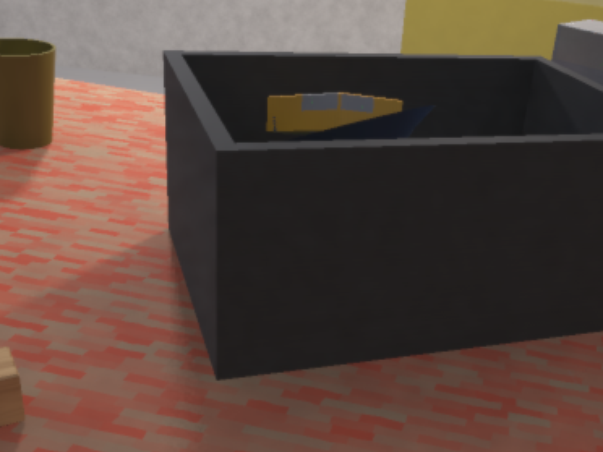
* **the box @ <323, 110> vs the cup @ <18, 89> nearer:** box
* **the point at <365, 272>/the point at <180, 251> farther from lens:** point at <180, 251>
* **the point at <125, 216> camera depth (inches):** 32.4
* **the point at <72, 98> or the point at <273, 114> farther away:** point at <72, 98>
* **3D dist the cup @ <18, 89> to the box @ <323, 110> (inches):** 17.9
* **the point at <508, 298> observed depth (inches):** 24.3
